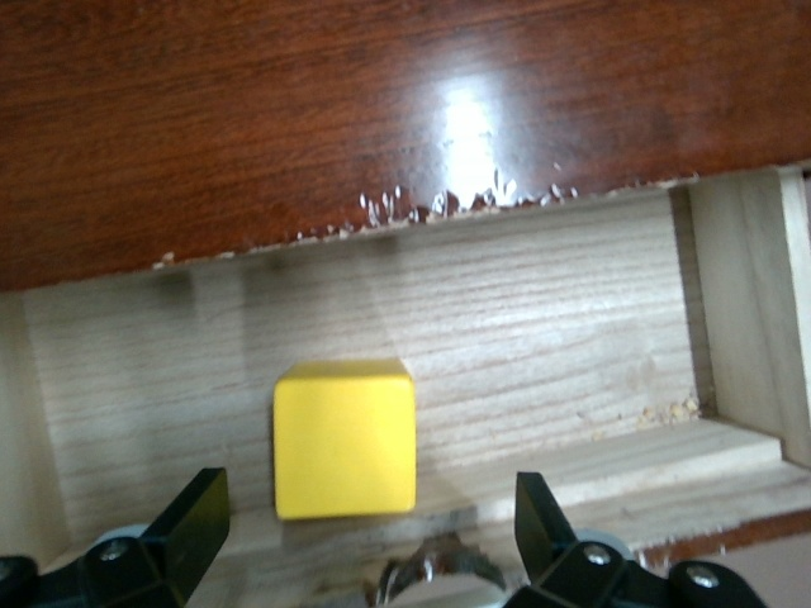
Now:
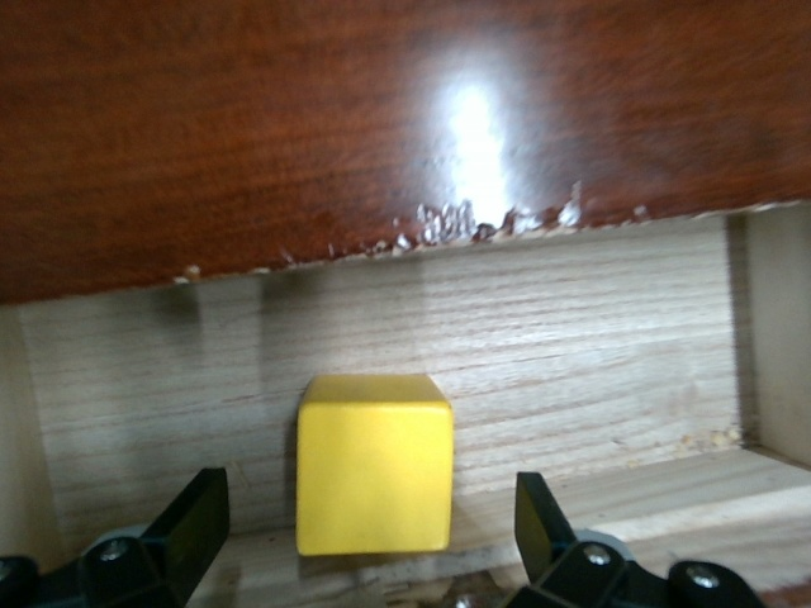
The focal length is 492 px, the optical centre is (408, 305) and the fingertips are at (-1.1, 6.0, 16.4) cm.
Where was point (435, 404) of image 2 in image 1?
[397, 377]
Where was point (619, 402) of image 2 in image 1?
[580, 378]
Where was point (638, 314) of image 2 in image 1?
[594, 296]
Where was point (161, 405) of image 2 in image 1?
[155, 395]
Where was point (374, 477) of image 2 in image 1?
[344, 446]
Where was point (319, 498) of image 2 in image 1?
[295, 466]
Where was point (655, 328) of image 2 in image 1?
[612, 308]
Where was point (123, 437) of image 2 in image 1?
[122, 425]
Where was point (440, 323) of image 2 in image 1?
[409, 310]
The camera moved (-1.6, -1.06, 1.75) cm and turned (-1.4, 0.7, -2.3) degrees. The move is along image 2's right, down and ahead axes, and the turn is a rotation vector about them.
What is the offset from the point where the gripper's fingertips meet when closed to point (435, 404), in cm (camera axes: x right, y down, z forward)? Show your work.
Match in image 1: (397, 377)
Lens distortion: small
Without the rotation = (397, 377) rotated by (1.4, -0.7, 2.3) degrees = (388, 364)
Parallax in x = 388 - 435 = -47 px
Pixels from centre = 388 - 408 = -20 px
Depth = (focal length × move right - pixels from centre × move ahead) / parallax = (492 × (-1.6) - (-20) × 1.75) / (-47) = (-787.2 - (-35)) / (-47) = -752.2 / (-47) = 16.0 cm
Right of the camera = (x - centre x) × depth / focal length = (435 - 408) × 16.0 / 492 = 0.9 cm
Down from the camera = (y - centre y) × depth / focal length = (404 - 305) × 16.0 / 492 = 3.2 cm
Offset = (right, down, depth) - fingertips = (0.9, 3.2, 16.0) - (-1.1, 6.0, 16.4) = (2.0, -2.8, -0.4) cm
Would closing now pinch that exact spot? no
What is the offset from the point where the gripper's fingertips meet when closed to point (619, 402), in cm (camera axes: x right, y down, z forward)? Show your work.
Match in image 1: (580, 378)
Lens distortion: small
Without the rotation = (580, 378) rotated by (1.4, -0.7, 2.3) degrees = (570, 372)
Parallax in x = 570 - 619 = -49 px
Pixels from centre = 570 - 408 = 162 px
Depth = (focal length × move right - pixels from centre × move ahead) / parallax = (492 × (-1.6) - 162 × 1.75) / (-49) = (-787.2 - 283.5) / (-49) = -1070.7 / (-49) = 21.9 cm
Right of the camera = (x - centre x) × depth / focal length = (619 - 408) × 21.9 / 492 = 9.4 cm
Down from the camera = (y - centre y) × depth / focal length = (402 - 305) × 21.9 / 492 = 4.3 cm
Offset = (right, down, depth) - fingertips = (9.4, 4.3, 21.9) - (-1.1, 6.0, 16.4) = (10.5, -1.7, 5.5) cm
Would closing now pinch that exact spot? no
